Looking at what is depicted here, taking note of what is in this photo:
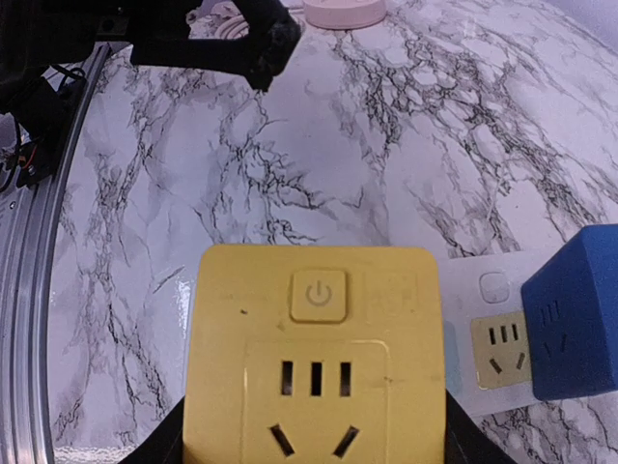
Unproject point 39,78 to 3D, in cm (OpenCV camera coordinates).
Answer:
(-31.6, -18.2, 28.7)

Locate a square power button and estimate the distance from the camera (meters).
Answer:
[318,295], 0.073 meters

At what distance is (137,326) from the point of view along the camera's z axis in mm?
195

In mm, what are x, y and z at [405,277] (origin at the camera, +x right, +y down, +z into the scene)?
(24, 11, 76)

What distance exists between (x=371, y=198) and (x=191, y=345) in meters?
0.166

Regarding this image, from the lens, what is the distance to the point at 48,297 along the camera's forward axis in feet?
0.714

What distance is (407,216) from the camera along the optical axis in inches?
8.01

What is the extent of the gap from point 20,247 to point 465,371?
14.93 inches

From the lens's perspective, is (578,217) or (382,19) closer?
(578,217)

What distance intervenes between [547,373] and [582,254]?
0.055 meters

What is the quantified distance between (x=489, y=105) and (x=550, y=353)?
8.45 inches

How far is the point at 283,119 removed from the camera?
0.264 metres

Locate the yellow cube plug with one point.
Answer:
[316, 358]

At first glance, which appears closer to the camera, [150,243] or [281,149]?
[150,243]

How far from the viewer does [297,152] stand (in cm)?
24.3

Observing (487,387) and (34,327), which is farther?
(34,327)

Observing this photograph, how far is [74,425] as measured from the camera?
16.4 cm

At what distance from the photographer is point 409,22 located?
1.057 feet

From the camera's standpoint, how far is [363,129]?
0.245 metres
